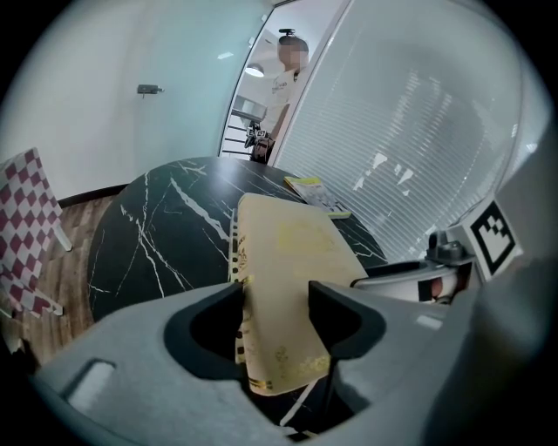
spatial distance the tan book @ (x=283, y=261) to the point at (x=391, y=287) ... 10.3 cm
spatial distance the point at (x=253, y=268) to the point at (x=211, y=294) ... 4.4 cm
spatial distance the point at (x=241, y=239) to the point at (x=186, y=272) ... 10.4 cm
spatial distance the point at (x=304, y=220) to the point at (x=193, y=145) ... 156.5 cm
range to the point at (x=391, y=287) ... 9.0 cm
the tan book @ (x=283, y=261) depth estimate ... 11.6 cm
